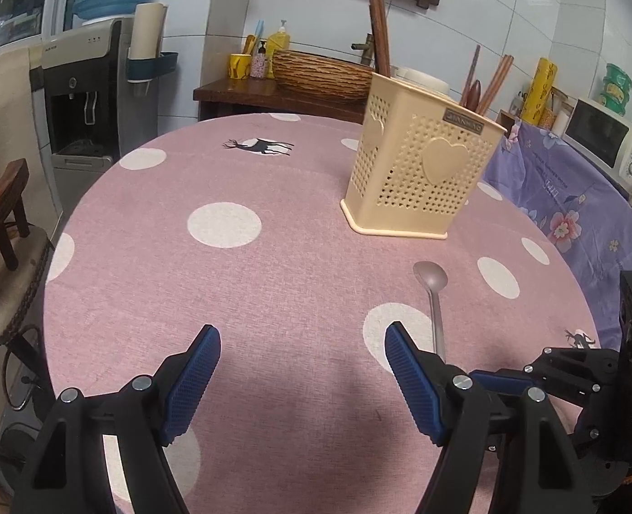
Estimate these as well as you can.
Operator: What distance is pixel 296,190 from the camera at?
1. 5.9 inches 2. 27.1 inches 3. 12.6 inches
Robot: 3.
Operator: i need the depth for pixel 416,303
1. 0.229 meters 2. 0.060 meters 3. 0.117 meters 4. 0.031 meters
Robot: 1.
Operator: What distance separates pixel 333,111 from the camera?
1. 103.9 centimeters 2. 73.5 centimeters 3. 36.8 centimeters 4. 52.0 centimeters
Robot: 2.
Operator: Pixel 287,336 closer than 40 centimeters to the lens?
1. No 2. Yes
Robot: 2.
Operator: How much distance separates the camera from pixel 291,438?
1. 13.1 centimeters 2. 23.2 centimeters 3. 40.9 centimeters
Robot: 1.
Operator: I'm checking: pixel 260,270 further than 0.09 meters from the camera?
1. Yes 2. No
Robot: 1.
